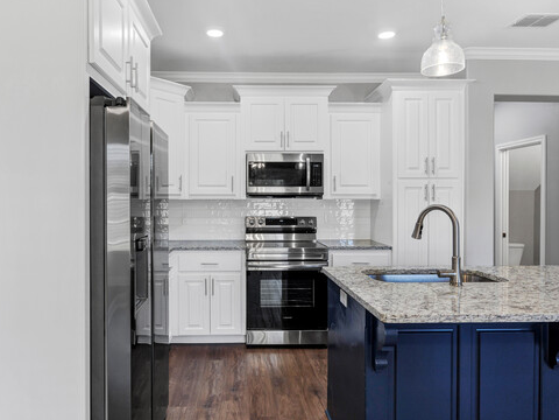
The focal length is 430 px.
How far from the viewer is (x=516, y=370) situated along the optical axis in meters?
1.87

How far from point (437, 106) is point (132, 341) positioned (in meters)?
3.34

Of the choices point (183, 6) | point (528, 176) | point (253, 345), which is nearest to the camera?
point (183, 6)

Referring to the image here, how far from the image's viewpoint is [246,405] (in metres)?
2.75

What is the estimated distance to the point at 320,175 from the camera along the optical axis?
13.5ft

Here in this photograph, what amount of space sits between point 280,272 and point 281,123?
1.38 metres

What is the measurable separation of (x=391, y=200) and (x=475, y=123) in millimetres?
1033

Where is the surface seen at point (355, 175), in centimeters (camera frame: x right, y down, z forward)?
(73, -33, 425)

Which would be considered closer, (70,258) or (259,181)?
(70,258)

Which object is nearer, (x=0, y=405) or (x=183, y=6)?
(x=0, y=405)

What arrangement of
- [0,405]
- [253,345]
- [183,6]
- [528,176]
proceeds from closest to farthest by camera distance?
[0,405], [183,6], [253,345], [528,176]

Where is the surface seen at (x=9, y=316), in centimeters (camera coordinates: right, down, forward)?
(-98, 39, 151)

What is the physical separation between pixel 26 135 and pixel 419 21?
290 centimetres

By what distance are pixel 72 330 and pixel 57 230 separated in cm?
37

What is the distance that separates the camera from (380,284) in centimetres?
204

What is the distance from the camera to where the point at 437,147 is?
157 inches

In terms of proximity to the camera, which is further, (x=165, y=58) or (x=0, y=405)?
(x=165, y=58)

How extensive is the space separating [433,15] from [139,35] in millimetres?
2135

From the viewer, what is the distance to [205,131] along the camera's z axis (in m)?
4.04

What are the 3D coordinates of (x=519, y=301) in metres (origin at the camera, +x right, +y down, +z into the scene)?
(0.90, 0.35, 1.71)

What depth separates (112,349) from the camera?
160 centimetres

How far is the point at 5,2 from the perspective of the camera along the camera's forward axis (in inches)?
59.1

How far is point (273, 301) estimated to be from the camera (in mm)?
3848
